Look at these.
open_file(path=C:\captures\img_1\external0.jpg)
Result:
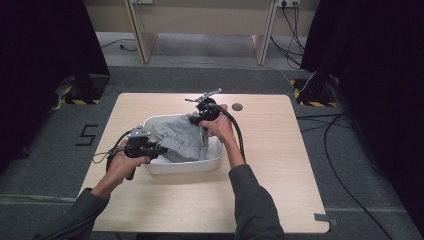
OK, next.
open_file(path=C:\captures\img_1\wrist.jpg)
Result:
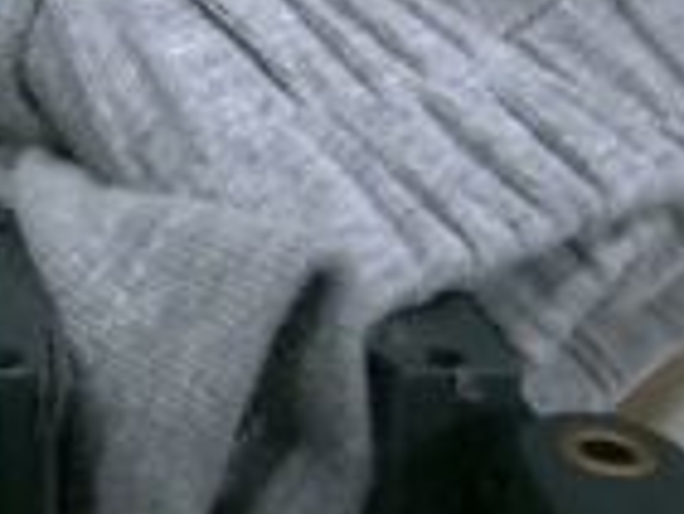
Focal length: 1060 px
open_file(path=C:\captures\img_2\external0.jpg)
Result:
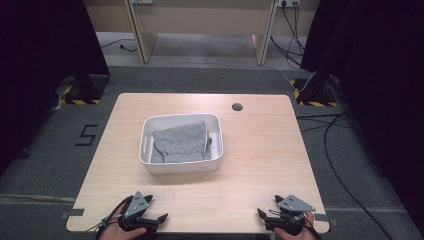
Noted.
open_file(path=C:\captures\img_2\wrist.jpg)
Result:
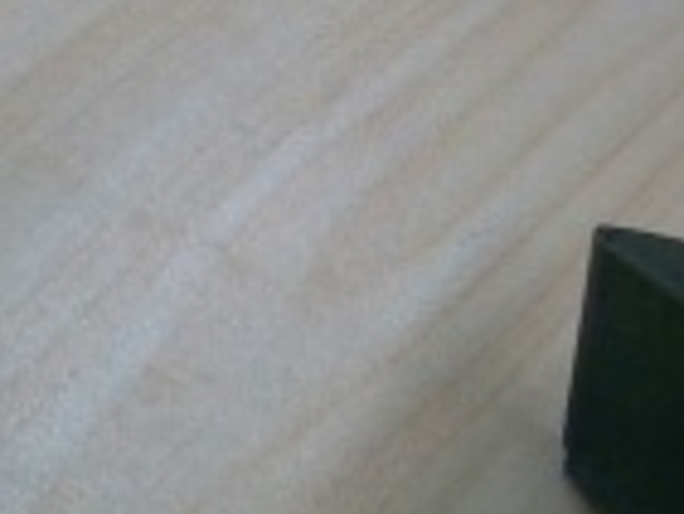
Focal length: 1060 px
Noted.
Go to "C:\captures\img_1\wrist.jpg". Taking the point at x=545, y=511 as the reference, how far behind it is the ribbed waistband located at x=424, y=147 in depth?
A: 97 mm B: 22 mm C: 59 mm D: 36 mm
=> D
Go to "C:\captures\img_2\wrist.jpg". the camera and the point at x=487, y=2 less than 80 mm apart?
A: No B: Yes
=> A
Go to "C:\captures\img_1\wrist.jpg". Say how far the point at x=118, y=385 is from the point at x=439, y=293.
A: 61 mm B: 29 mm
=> B
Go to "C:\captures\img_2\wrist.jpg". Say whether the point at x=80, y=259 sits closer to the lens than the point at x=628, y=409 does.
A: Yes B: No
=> B
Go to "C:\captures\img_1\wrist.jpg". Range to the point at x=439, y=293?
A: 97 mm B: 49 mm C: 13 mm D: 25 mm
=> A
